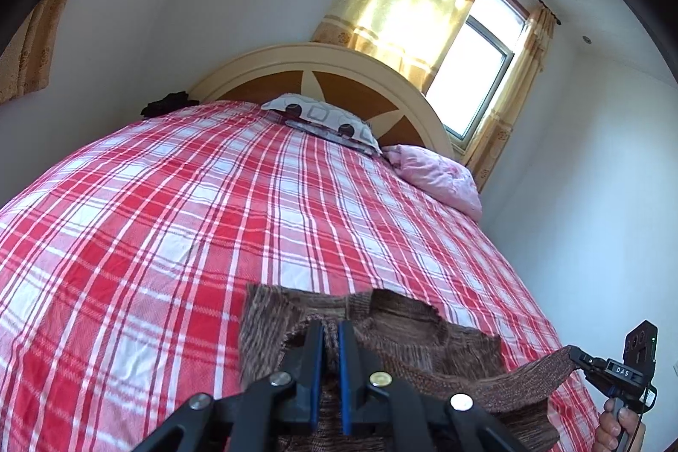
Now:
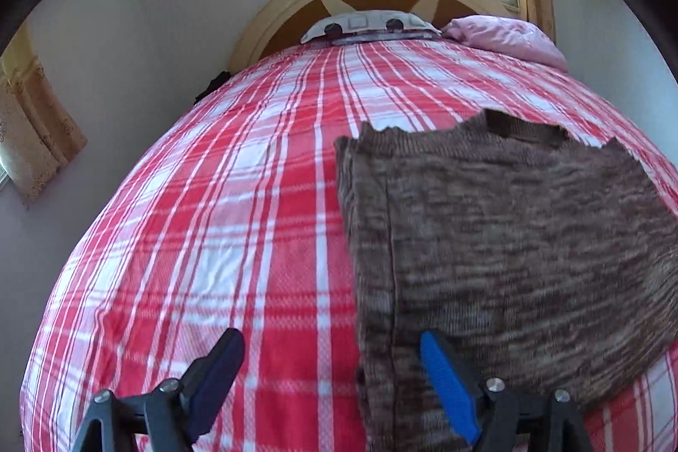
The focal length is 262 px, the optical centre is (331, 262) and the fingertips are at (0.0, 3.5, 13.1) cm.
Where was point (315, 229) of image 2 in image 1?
[216, 358]
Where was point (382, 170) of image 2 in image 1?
[277, 330]
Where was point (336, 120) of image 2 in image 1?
[253, 247]
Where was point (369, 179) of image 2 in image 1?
[264, 337]
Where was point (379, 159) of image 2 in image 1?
[277, 319]
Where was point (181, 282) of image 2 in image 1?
[102, 359]
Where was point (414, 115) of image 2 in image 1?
[317, 268]
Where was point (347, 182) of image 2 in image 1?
[248, 328]
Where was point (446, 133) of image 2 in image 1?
[334, 303]
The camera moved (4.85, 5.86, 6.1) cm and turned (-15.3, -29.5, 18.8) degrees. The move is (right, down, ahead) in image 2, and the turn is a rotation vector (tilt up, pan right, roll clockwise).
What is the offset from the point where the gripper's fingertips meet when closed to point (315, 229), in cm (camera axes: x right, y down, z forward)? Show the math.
Match in image 1: (216, 358)
Lens distortion: too large to triangulate
Estimated depth ≈ 18.2 cm
Right of the camera = (x - centre x) · depth / focal length = (315 - 331) · 18.2 / 262 = -1.1 cm
Down from the camera = (y - centre y) · depth / focal length = (229 - 262) · 18.2 / 262 = -2.3 cm
From the fingertips = (right, down, depth) - fingertips = (-1.1, -2.3, 18.2) - (0.0, 3.5, 13.1) = (-1.1, -5.8, 5.1) cm
Between the fingers? no
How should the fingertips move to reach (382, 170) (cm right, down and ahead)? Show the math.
Match in image 1: (277, 330)
Lens distortion: too large to triangulate
Estimated depth ≈ 17.1 cm
Right of the camera ≈ 3.6 cm
Down from the camera ≈ -6.4 cm
From the fingertips = (right, down, depth) - fingertips = (3.6, -6.4, 17.1) - (0.0, 3.5, 13.1) = (3.6, -9.9, 4.0) cm
Between the fingers? no
